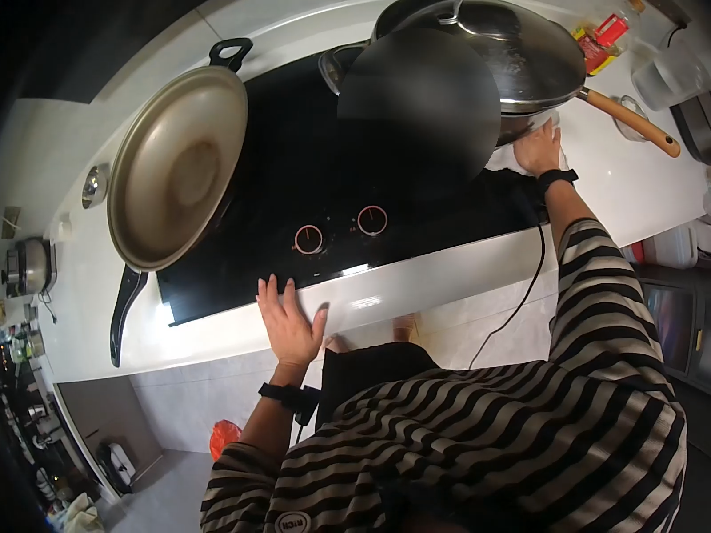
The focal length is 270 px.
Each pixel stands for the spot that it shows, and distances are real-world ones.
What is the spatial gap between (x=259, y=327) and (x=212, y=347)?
0.432 ft

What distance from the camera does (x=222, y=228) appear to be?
54.0 cm

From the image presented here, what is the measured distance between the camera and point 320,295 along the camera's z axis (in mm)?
440

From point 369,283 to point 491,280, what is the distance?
7.83 inches

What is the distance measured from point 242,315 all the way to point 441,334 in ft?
3.129

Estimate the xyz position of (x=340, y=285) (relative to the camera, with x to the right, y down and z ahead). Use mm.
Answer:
(-24, 30, 435)

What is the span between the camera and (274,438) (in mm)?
309

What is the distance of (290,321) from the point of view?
0.411 m

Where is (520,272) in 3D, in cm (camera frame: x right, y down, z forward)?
(27.3, 0.8, 39.6)

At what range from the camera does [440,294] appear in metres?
0.417

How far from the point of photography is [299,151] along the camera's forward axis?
0.547 metres

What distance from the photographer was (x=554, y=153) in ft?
1.148

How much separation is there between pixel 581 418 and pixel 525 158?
38.4 cm

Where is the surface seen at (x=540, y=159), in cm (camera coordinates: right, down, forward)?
(28.3, -17.6, 33.4)

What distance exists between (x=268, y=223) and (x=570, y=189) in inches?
22.16

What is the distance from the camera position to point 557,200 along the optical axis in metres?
0.284

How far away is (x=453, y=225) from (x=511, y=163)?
174 millimetres

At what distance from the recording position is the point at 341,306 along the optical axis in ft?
1.429
